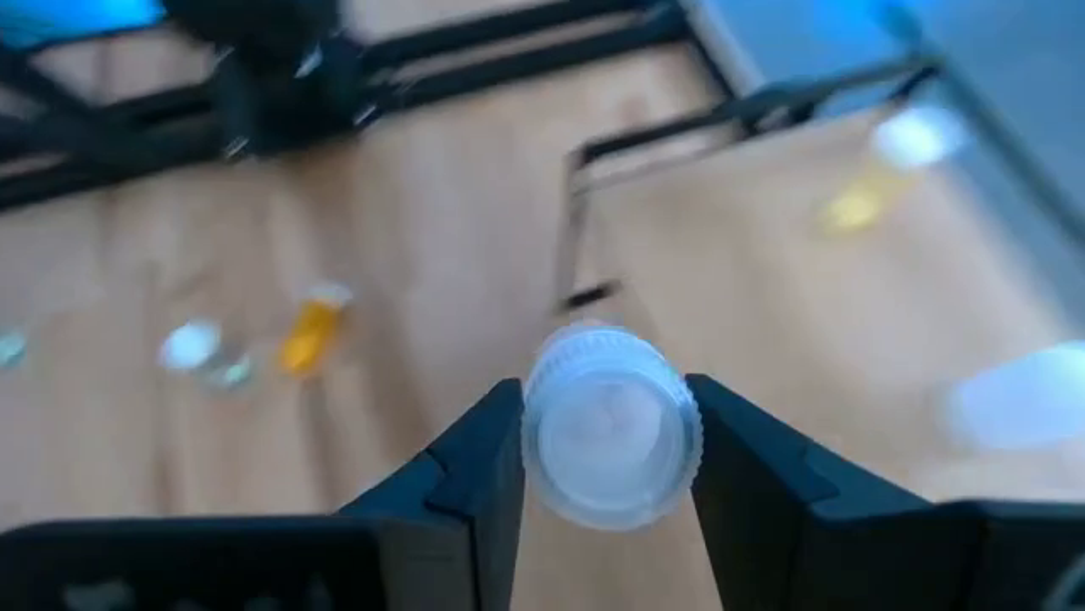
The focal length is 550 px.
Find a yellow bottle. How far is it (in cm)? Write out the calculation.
Position in the image: (317, 321)
Opposite edges: (295, 319), (334, 338)
Span in pixels = √((334 − 295)² + (338 − 319)²) = 43 px
Actual span ≈ 3.0 cm
Distance = focal length × actual span / span in pixels = 550 × 3.0 / 43 = 38.4 cm
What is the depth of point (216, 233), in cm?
43.5
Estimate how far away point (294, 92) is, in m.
0.447
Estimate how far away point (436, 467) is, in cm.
6.9
